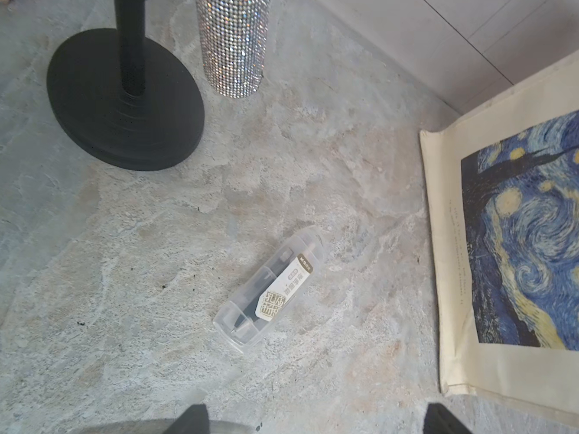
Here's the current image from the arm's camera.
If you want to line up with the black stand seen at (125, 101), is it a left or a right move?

left

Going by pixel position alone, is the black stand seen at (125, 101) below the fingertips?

no

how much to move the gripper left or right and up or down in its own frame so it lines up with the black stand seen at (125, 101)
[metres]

0.157 to the left and 0.081 up

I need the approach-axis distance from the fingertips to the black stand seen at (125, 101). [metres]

0.198

